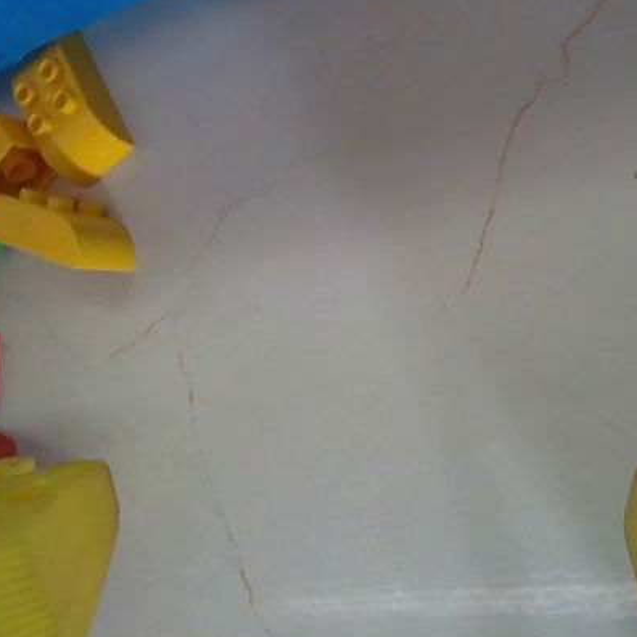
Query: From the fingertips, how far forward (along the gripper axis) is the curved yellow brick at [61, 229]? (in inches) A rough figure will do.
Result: 6 inches forward.
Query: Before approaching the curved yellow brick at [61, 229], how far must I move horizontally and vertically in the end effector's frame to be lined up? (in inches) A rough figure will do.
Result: You'd move 5 inches left and 1 inch down.
